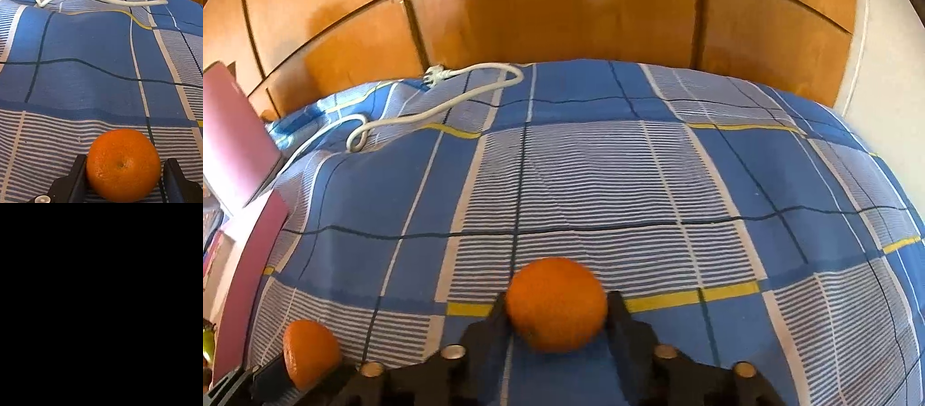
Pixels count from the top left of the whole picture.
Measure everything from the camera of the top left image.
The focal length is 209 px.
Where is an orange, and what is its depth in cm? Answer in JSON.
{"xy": [124, 164], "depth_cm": 9.7}
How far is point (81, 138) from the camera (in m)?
0.13
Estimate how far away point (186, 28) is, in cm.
28.1
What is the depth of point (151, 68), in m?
0.20
